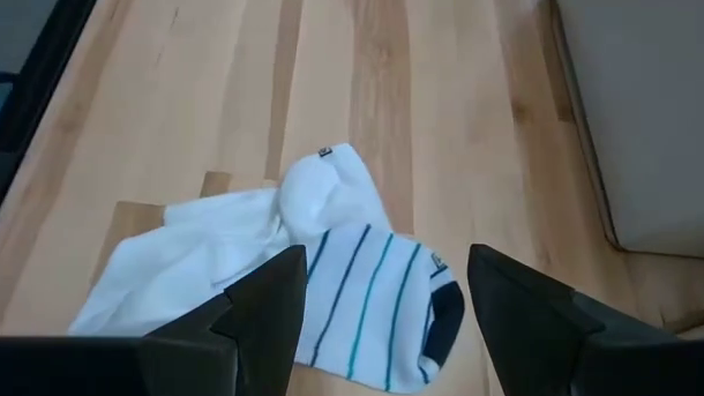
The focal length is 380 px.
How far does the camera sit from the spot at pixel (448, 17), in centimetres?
33.2 centimetres

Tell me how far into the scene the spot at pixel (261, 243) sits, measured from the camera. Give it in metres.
0.192 metres

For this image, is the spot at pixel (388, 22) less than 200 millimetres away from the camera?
nope

